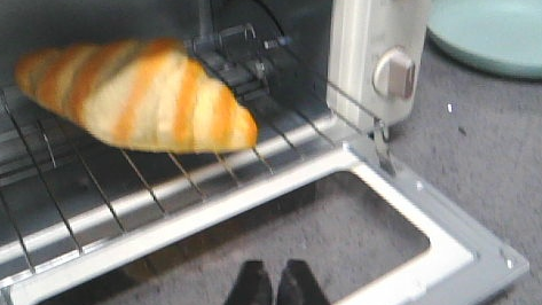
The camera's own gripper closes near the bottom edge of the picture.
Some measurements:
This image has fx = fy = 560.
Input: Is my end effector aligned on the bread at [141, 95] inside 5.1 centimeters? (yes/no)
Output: No
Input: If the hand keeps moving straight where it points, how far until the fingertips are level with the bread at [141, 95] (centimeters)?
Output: 21.8 centimeters.
